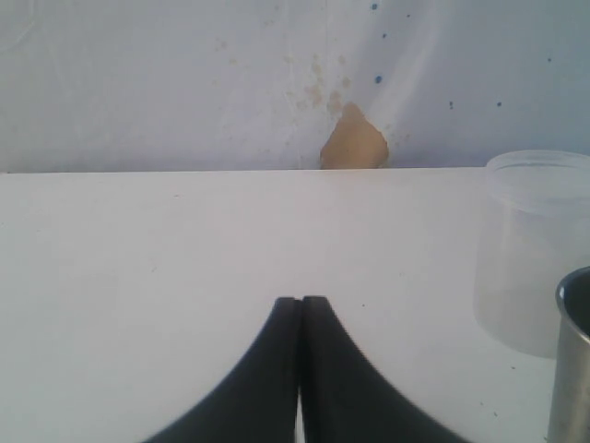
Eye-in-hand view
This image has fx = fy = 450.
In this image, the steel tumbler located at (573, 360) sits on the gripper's right.
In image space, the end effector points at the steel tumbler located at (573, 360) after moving down.
